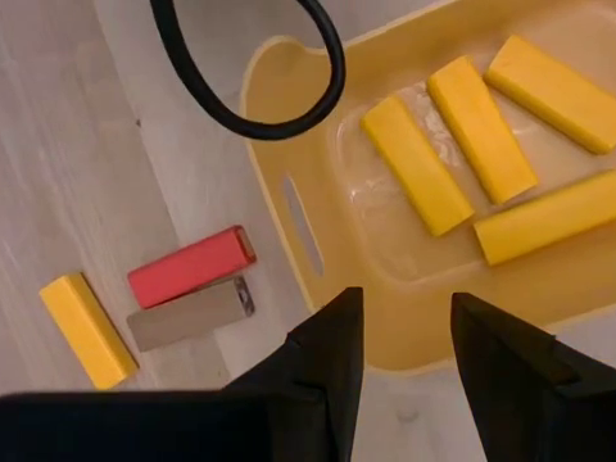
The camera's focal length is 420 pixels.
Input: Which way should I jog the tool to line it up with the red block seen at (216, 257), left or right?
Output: left
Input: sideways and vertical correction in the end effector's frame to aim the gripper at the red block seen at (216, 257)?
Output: left: 9.9 cm / down: 4.2 cm
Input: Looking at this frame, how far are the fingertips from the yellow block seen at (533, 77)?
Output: 15.4 cm
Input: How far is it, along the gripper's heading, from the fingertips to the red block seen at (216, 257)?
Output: 12.5 cm
